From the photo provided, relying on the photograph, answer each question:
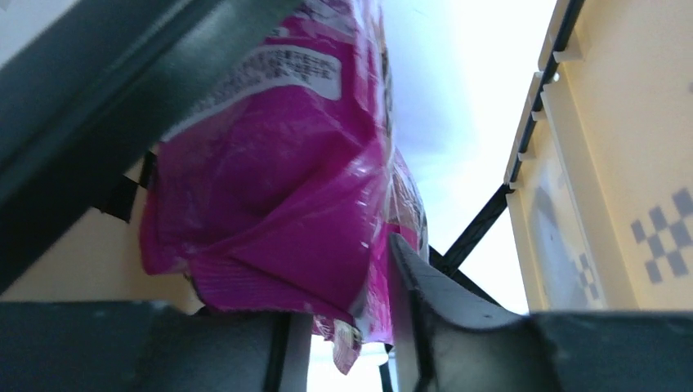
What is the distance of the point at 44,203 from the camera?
5.2 cm

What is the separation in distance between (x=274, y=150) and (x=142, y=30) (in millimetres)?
39

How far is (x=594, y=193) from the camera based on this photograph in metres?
0.25

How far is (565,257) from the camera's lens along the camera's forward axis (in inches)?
13.02

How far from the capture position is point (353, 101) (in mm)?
95

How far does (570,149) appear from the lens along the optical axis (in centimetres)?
27.2

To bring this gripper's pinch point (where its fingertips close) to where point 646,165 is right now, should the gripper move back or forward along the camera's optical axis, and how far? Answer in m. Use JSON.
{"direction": "forward", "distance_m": 0.047}

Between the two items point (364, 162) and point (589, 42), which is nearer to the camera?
point (364, 162)

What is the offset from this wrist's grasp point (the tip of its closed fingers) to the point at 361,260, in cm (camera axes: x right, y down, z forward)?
(0.2, -0.3, -6.0)

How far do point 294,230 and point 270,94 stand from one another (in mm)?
35

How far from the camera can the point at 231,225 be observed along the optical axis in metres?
0.09

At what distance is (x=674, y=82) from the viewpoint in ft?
0.55

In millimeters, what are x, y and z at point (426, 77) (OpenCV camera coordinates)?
(98, -157, 468)

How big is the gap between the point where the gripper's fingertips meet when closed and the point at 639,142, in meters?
0.18

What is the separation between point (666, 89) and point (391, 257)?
0.17 meters

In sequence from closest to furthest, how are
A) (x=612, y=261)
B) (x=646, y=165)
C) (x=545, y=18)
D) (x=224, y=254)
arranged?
(x=224, y=254)
(x=646, y=165)
(x=612, y=261)
(x=545, y=18)

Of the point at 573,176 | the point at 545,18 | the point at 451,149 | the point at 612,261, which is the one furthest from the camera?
the point at 451,149

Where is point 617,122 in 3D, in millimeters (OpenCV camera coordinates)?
(167, -47, 220)

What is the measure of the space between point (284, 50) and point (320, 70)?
0.035 ft

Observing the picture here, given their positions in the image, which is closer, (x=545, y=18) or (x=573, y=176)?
(x=573, y=176)

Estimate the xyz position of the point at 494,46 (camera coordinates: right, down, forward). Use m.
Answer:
(0.179, -0.189, 0.442)

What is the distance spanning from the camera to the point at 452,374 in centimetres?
6.2

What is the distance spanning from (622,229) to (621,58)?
0.11 m

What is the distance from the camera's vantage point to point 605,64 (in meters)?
0.22

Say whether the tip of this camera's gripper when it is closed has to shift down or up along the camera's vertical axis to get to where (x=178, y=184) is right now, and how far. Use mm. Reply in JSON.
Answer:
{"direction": "up", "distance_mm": 22}

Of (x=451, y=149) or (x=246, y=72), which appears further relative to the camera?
(x=451, y=149)
